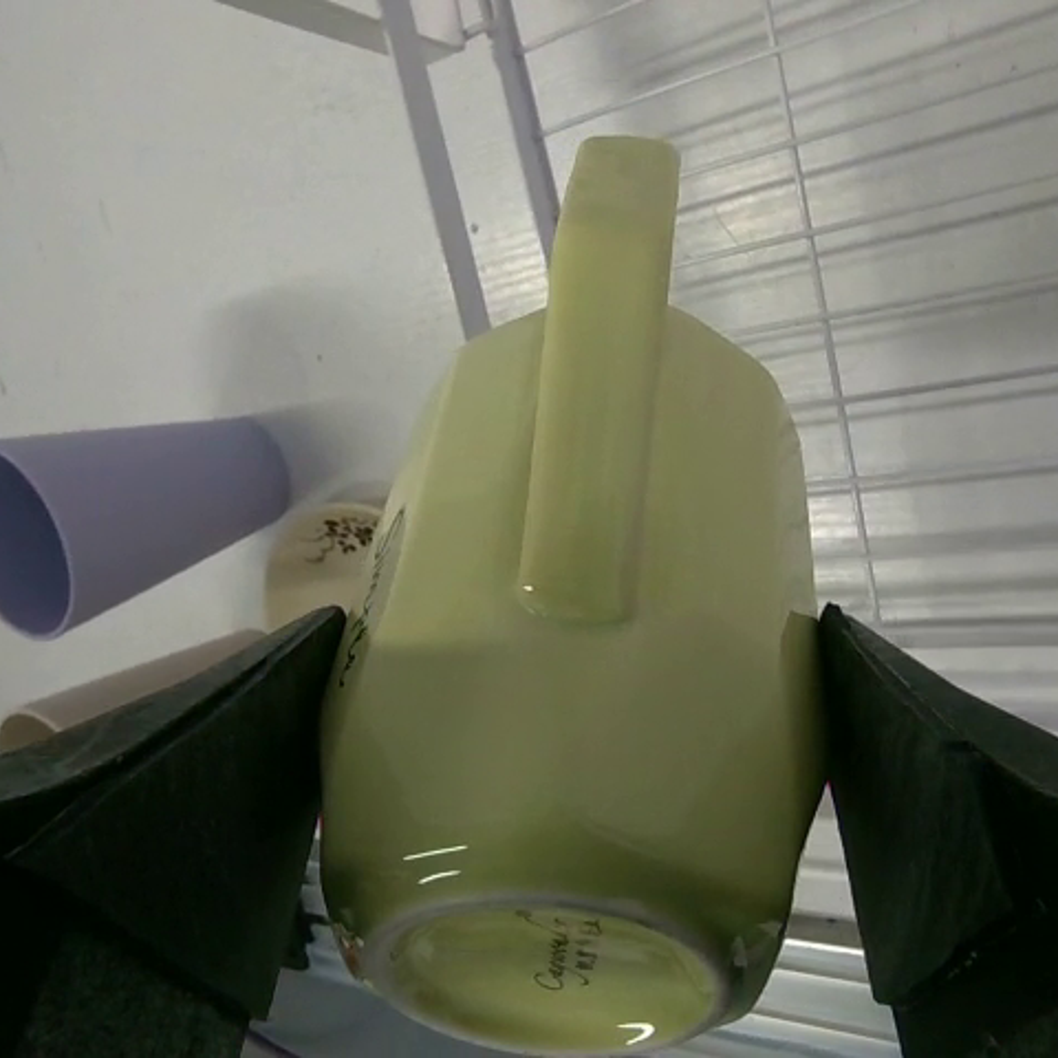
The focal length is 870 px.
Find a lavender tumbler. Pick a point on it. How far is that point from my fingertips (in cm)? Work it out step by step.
Where the fingertips would meet: pixel (579, 632), depth ≈ 14.9 cm
Lavender tumbler: pixel (80, 519), depth ≈ 34.5 cm
Forward = object depth − fingertip depth = 34.5 − 14.9 = 19.6 cm
Right of the fingertips ≈ -20.8 cm
Down from the fingertips ≈ -2.1 cm
Distance = √(forward² + right² + down²) = √(19.6² + (-20.8)² + (-2.1)²) = 28.7 cm
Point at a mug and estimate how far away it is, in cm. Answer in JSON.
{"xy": [576, 728], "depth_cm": 10.3}
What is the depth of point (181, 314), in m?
0.458
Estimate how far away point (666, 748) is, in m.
0.105
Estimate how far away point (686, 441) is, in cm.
13.0
